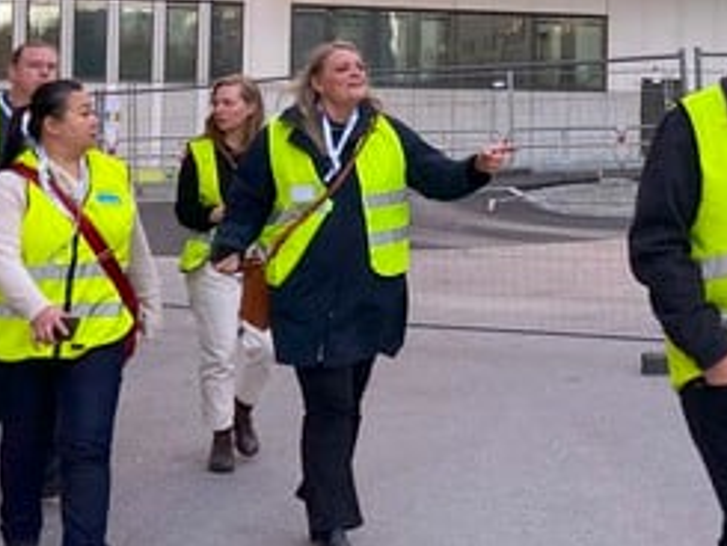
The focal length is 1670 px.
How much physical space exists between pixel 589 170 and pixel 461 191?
7.65 m

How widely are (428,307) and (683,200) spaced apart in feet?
30.3

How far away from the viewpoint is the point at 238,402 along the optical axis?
816 cm

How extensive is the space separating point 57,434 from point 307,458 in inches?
32.1

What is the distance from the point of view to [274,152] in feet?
18.8

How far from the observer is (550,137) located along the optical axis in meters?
13.7

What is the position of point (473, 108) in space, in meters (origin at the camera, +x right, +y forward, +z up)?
(1.00, 15.12, 1.49)

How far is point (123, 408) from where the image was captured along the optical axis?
977 cm

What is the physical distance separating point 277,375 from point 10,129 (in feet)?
15.4

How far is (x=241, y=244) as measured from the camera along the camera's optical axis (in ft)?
19.1

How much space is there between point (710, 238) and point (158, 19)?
30.9 metres

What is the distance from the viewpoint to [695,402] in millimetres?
3663

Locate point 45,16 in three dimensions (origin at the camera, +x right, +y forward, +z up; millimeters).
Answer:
(-6029, 33369, 4939)

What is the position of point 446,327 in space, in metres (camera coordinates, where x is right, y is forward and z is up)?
(0.63, 12.55, -0.41)

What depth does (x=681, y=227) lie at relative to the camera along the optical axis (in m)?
3.63

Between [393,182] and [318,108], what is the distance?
36 cm

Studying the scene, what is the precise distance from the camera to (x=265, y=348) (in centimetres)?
783

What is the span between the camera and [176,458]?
8.24m
